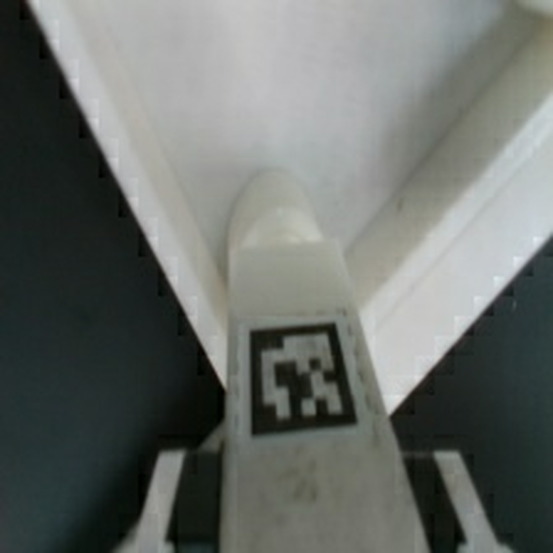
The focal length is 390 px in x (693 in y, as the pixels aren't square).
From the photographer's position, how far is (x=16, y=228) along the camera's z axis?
0.440 ft

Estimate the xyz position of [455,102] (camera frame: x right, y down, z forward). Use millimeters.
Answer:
(66, -36, 148)

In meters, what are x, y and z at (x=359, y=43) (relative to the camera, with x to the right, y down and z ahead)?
(0.028, -0.045, 0.138)

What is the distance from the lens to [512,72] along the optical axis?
0.475ft

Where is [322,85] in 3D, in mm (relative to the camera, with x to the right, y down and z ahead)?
(15, -38, 139)

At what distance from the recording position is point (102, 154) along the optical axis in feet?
0.437

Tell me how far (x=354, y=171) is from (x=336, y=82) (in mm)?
20

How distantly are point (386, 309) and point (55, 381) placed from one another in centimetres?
12.4

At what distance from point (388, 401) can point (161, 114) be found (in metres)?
0.097

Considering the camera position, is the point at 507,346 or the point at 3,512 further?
the point at 507,346

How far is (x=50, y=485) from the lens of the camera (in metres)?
0.158

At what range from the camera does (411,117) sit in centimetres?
14.7

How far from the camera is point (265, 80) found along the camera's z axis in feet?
0.445

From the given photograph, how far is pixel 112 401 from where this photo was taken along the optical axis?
15.4 cm

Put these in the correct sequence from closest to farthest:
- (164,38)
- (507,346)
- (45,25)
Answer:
(45,25) < (164,38) < (507,346)

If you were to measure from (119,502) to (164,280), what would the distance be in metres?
0.061

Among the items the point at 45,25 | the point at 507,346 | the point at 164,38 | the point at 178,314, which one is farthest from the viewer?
the point at 507,346

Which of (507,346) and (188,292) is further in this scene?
(507,346)

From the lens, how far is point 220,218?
0.471ft

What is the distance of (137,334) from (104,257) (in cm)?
2.0

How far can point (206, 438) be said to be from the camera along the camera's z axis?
0.542 ft

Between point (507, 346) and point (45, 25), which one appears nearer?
point (45, 25)
